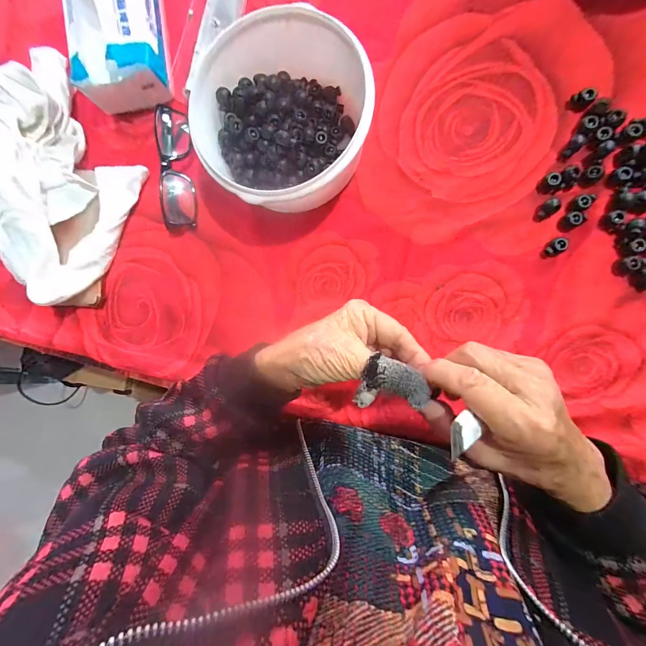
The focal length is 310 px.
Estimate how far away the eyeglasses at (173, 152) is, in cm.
34.8
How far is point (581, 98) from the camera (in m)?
0.284
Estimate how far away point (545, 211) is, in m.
0.288
